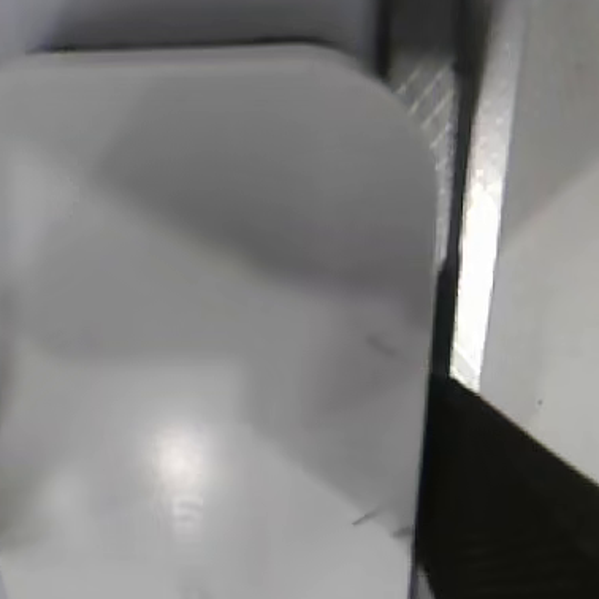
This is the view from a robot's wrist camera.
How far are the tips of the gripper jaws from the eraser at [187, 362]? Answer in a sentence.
The distance separating the eraser at [187, 362] from the fingertips is 2.7 centimetres.

